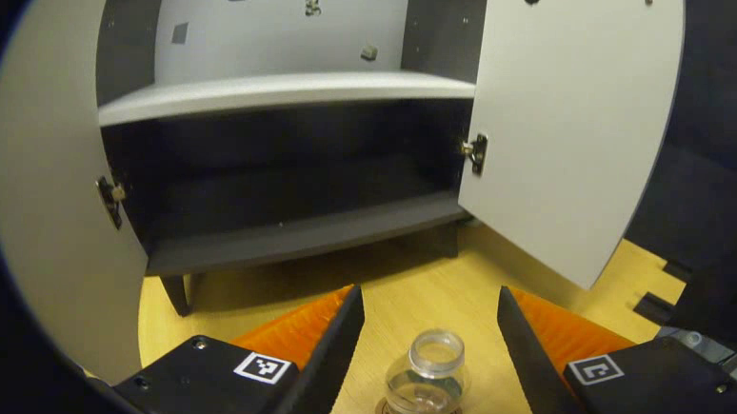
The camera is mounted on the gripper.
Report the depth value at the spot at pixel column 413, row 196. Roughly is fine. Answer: 44 centimeters
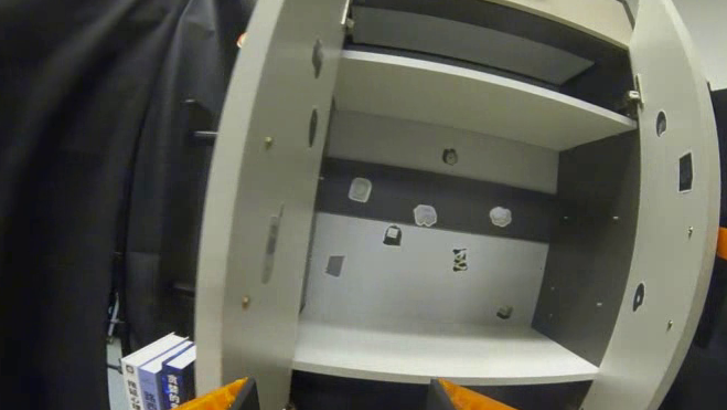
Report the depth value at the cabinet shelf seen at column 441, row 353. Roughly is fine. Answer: 46 centimeters
